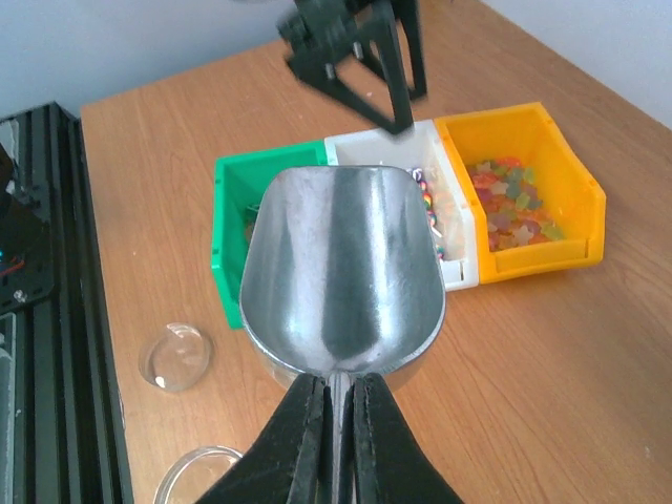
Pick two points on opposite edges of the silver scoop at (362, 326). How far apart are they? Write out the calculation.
Physical size ~ 5.2 cm
Endpoints: (256, 347), (444, 311)
Apparent size = sqrt((444 - 256)**2 + (347 - 311)**2) = 191 px
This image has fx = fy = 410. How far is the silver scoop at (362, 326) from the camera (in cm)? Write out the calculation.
Distance = focal length * physical size / apparent size = 410 * 5.2 / 191 = 11.2 cm
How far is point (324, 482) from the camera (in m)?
0.07
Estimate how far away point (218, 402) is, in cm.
38.3
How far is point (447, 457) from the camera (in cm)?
33.9
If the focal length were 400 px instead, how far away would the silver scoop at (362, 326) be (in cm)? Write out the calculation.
Distance = focal length * physical size / apparent size = 400 * 5.2 / 191 = 10.9 cm
